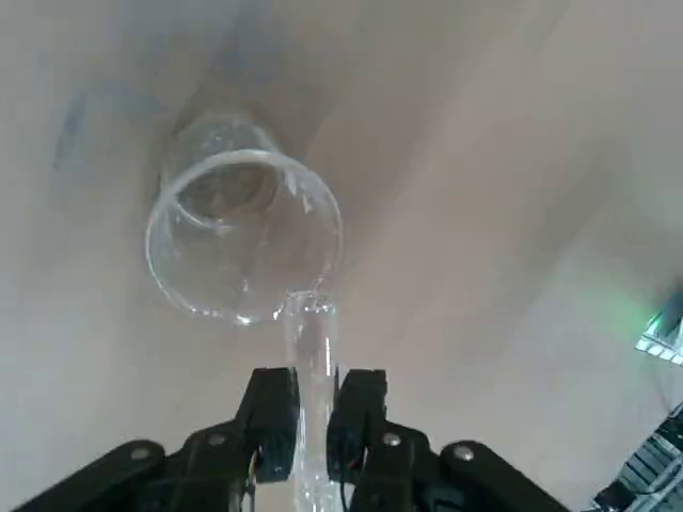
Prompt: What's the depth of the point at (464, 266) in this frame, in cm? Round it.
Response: That's 35 cm.

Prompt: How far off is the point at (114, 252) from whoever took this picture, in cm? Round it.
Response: The camera is 24 cm from the point at (114, 252).

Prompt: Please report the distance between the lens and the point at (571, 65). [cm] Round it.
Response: Maybe 29 cm.

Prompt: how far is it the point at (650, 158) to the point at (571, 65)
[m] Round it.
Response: Roughly 0.14 m.

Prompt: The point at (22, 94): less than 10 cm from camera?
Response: no

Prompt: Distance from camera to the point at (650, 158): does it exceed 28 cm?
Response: yes

